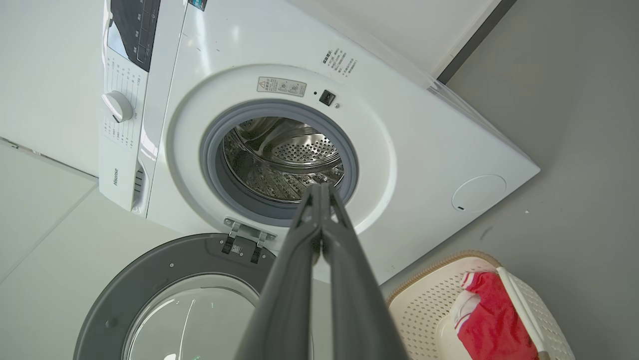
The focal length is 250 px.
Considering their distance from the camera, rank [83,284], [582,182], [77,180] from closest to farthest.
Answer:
[582,182] → [83,284] → [77,180]

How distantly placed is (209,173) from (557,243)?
70.8 cm

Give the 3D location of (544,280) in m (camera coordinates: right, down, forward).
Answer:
(0.421, 0.189, 0.439)

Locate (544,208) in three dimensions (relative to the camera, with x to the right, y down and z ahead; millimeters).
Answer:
(462, 62, 486)

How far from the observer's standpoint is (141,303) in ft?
1.652

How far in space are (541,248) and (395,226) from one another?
282 millimetres

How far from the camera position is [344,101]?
1.420 feet

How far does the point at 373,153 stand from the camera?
0.497 meters

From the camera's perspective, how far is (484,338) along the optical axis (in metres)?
0.397

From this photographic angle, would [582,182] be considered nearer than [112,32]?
No

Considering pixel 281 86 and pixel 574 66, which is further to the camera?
pixel 574 66

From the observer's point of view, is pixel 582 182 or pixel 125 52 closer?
pixel 125 52

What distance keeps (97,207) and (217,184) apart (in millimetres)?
1026

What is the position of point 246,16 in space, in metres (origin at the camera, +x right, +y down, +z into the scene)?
(-0.098, -0.227, 0.344)

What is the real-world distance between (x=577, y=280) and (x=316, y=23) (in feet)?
1.938

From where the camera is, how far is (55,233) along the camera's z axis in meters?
1.010

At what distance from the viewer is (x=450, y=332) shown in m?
0.548

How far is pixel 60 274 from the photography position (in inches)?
36.22

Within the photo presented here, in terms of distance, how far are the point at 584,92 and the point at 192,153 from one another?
0.838 metres

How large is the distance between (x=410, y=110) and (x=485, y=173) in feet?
0.741

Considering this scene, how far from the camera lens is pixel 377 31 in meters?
0.854

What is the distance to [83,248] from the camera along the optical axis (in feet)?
3.342

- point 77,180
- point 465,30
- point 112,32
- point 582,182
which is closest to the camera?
point 112,32
